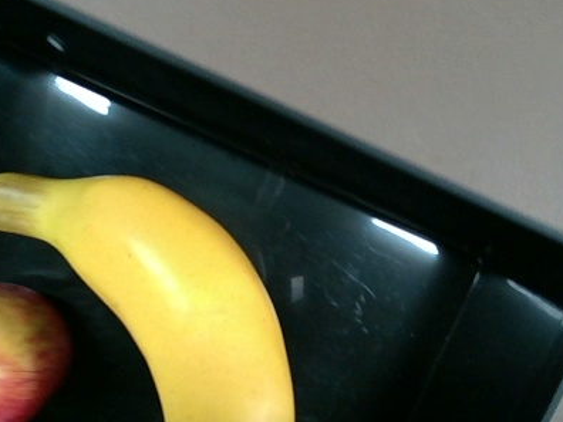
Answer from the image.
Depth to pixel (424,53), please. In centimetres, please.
about 31.3 centimetres
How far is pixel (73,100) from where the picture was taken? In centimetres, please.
about 30.2 centimetres
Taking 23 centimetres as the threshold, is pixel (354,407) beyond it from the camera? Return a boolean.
true
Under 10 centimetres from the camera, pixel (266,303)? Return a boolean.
false
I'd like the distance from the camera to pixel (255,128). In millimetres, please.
about 258 millimetres
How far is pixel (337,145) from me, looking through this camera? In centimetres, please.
about 22.5 centimetres
